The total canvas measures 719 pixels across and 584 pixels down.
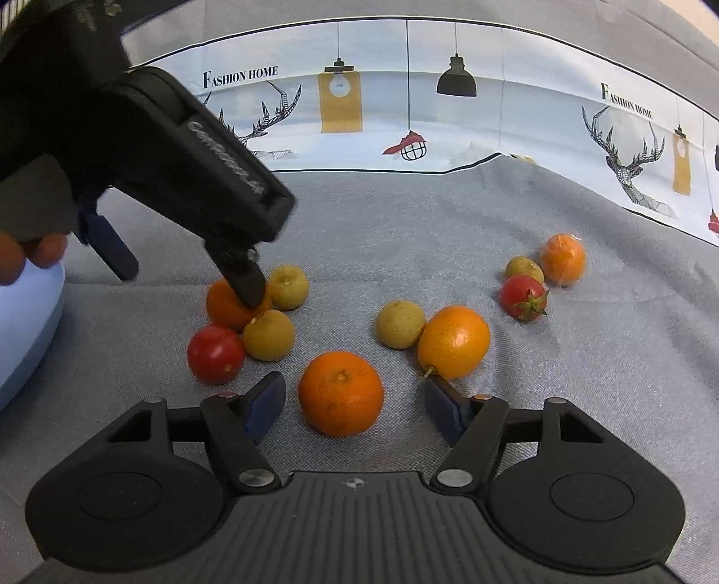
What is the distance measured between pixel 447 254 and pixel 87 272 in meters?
0.298

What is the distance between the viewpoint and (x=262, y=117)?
43.2 cm

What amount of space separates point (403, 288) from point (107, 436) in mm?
174

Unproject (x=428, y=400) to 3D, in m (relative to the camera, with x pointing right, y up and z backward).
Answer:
(0.029, -0.041, -0.132)

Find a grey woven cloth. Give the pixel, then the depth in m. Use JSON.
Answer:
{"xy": [405, 214], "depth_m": 0.270}

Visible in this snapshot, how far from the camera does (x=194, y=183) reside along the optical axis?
0.310 ft

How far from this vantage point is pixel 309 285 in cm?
19.6

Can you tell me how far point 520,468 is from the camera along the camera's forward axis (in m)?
0.056

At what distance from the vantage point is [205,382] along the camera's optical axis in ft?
0.492

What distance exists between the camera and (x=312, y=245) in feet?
0.783

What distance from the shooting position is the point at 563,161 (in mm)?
379

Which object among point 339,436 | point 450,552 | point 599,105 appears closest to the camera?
point 450,552

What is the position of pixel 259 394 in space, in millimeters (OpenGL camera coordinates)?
(-33, -31, -106)

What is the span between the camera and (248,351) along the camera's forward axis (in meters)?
0.162

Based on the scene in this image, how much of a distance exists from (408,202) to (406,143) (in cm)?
15.6

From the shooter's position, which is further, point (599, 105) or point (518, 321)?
point (599, 105)

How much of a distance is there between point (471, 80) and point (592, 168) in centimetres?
21.7

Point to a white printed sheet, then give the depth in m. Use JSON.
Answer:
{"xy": [405, 90], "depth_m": 0.392}
